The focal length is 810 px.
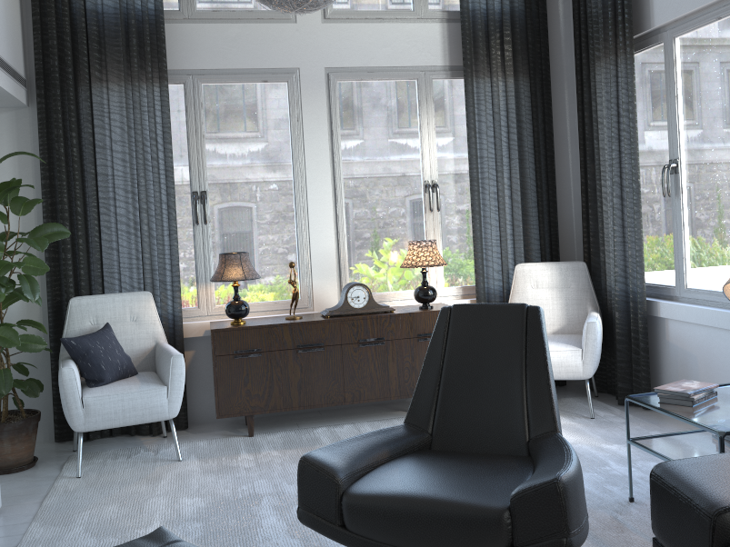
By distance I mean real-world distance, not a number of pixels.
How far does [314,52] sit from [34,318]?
2244 mm

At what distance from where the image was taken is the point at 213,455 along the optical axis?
4.11m

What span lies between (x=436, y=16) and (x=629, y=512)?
10.6ft

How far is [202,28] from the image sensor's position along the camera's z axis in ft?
15.4

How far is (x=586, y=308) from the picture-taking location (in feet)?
15.8

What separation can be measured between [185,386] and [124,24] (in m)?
2.08

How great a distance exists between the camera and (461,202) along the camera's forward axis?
5.10 meters

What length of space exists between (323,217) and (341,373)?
1.00m

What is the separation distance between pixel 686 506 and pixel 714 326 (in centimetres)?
212

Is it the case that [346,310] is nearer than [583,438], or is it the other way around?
[583,438]

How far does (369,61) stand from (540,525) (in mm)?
3457

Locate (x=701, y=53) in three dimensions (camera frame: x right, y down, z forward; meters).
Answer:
(1.69, -1.11, 3.96)

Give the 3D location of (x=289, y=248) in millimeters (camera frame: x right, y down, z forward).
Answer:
(-457, -153, 4902)

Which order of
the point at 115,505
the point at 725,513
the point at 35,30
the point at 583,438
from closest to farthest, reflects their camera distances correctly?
the point at 725,513 → the point at 115,505 → the point at 583,438 → the point at 35,30

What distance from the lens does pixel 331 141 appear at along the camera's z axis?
490 cm

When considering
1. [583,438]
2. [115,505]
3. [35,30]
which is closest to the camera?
[115,505]

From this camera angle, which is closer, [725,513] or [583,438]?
[725,513]

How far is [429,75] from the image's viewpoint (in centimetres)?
499

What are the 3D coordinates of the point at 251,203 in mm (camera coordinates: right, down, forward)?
(-682, -419, 4840)

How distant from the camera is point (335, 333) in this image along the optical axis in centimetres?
446

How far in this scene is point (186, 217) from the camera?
477 cm

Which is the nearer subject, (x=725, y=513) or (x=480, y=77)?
(x=725, y=513)

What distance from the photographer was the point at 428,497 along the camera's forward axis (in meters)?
2.25
